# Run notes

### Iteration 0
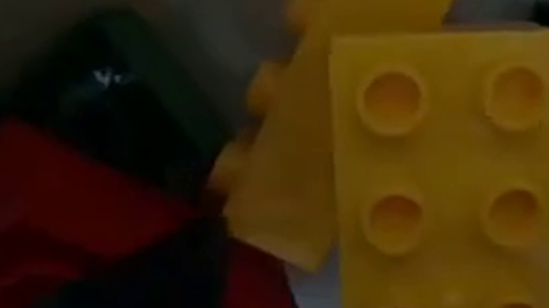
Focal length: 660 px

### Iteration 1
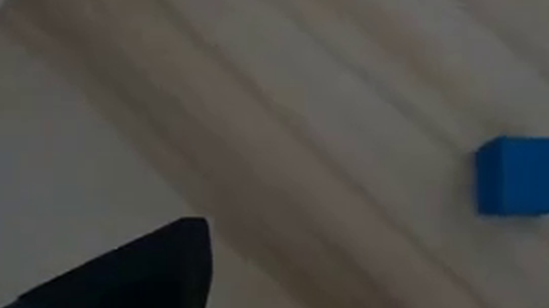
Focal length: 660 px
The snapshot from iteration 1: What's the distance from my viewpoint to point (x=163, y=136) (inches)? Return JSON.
{"answer_in": 10.8}

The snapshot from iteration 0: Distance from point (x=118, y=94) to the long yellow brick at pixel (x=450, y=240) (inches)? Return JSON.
{"answer_in": 2.5}

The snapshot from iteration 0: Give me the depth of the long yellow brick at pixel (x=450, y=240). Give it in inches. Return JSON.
{"answer_in": 3.6}

